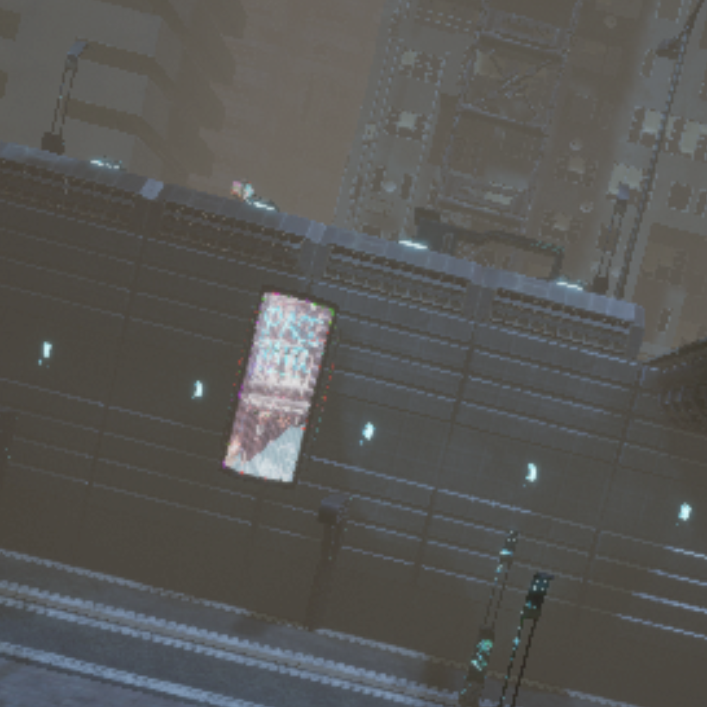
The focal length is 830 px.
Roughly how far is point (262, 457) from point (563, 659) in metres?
13.1

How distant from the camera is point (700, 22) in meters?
43.7

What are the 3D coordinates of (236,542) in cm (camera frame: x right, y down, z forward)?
(-406, 692, 2963)

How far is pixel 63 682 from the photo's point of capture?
19577mm

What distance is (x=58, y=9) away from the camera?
47.6 meters

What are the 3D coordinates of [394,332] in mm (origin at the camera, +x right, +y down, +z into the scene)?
(1596, -526, 29639)

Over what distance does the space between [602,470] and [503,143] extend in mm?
20360

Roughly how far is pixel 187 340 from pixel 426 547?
11.1m

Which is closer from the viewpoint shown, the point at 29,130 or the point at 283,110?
the point at 29,130

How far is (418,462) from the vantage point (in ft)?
96.1

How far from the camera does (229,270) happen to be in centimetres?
3054

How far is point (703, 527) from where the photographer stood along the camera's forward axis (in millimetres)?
27851

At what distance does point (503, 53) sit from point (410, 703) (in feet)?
107

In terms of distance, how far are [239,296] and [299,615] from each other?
37.7 ft

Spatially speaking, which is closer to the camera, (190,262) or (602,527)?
(602,527)

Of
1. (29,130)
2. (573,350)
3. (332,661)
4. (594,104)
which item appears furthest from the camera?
(29,130)

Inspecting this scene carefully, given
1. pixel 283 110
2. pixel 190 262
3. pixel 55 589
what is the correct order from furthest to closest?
pixel 283 110
pixel 190 262
pixel 55 589

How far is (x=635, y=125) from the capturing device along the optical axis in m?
43.7

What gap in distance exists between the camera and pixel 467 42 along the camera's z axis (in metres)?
43.5

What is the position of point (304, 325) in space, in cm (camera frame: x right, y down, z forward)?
(-156, -76, 3008)

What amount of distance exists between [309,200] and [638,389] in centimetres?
5332

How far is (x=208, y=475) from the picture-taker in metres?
29.9

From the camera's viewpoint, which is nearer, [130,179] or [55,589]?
[55,589]
